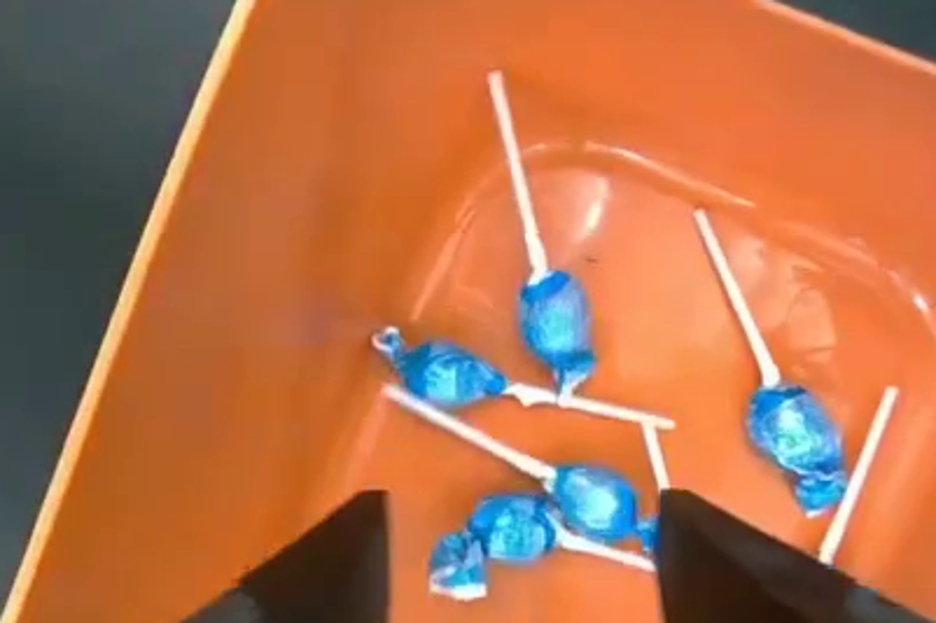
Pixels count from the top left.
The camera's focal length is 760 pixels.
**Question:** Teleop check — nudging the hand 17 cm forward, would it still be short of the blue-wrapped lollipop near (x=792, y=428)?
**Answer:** Nope.

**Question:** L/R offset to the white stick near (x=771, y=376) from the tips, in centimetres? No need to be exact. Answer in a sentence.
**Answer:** I need to move sideways to line up with the white stick near (x=771, y=376), and the move is 7 cm to the right.

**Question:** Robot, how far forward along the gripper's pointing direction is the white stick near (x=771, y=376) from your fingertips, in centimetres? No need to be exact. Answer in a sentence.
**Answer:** Along the tool axis, the white stick near (x=771, y=376) sits beyond the tool tip by 9 cm.

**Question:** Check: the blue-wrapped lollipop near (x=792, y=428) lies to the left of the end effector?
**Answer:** Nope.

